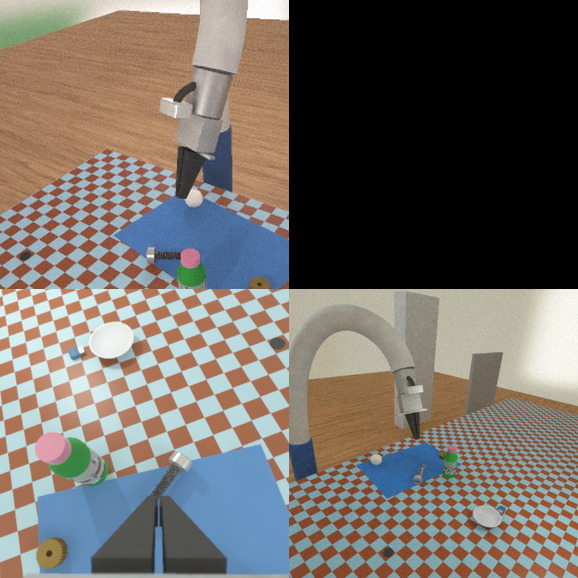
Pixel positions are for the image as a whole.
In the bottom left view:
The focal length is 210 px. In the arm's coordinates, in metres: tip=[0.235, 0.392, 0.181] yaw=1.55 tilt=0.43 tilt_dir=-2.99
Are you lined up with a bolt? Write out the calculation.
Bolt: at (172, 473)
Going straight down, the gripper lands at: (166, 510)
Error right in the picture ≈ 0.010 m
Error up in the picture ≈ 0.045 m
Picture right, in the arm's axes = (cos(yaw), sin(yaw)) = (cos(1.55), sin(1.55)) = (0.021, 1.000)
Picture up, in the arm's axes = (-sin(yaw), cos(yaw)) = (-1.000, 0.021)
Move = error right × picture right + error up × picture up = 0.010 × (0.021, 1.000) + 0.045 × (-1.000, 0.021) = (-0.045, 0.011) m
Target = tip + move = (0.235, 0.392) + (-0.045, 0.011) = (0.190, 0.403) m
Distance to move = √((-0.045)² + 0.011²) = 0.046 m
Lined up (within 0.02 m)? 0.046 ≥ 0.02, so no
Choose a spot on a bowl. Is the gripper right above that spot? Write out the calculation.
Bowl: at (111, 340)
Going straight down, the gripper lands at: (166, 510)
Error right in the picture ≈ -0.095 m
Error up in the picture ≈ 0.294 m
Picture right, in the arm's axes = (cos(yaw), sin(yaw)) = (cos(1.55), sin(1.55)) = (0.021, 1.000)
Picture up, in the arm's axes = (-sin(yaw), cos(yaw)) = (-1.000, 0.021)
Move = error right × picture right + error up × picture up = -0.095 × (0.021, 1.000) + 0.294 × (-1.000, 0.021) = (-0.296, -0.089) m
Target = tip + move = (0.235, 0.392) + (-0.296, -0.089) = (-0.061, 0.303) m
Distance to move = √((-0.296)² + (-0.089)²) = 0.309 m
Lined up (within 0.02 m)? 0.309 ≥ 0.02, so no
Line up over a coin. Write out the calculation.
Coin: at (277, 343)
Going straight down, the gripper lands at: (166, 510)
Error right in the picture ≈ 0.186 m
Error up in the picture ≈ 0.263 m
Picture right, in the arm's axes = (cos(yaw), sin(yaw)) = (cos(1.55), sin(1.55)) = (0.021, 1.000)
Picture up, in the arm's axes = (-sin(yaw), cos(yaw)) = (-1.000, 0.021)
Move = error right × picture right + error up × picture up = 0.186 × (0.021, 1.000) + 0.263 × (-1.000, 0.021) = (-0.259, 0.192) m
Target = tip + move = (0.235, 0.392) + (-0.259, 0.192) = (-0.024, 0.584) m
Distance to move = √((-0.259)² + 0.192²) = 0.322 m
Lined up before moving (within 0.02 m)? 0.322 ≥ 0.02, so no
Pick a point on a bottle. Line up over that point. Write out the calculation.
Bottle: at (71, 459)
Going straight down, the gripper lands at: (166, 510)
Error right in the picture ≈ -0.093 m
Error up in the picture ≈ 0.047 m
Picture right, in the arm's axes = (cos(yaw), sin(yaw)) = (cos(1.55), sin(1.55)) = (0.021, 1.000)
Picture up, in the arm's axes = (-sin(yaw), cos(yaw)) = (-1.000, 0.021)
Move = error right × picture right + error up × picture up = -0.093 × (0.021, 1.000) + 0.047 × (-1.000, 0.021) = (-0.049, -0.092) m
Target = tip + move = (0.235, 0.392) + (-0.049, -0.092) = (0.186, 0.300) m
Distance to move = √((-0.049)² + (-0.092)²) = 0.104 m
Lined up before moving (within 0.02 m)? 0.104 ≥ 0.02, so no
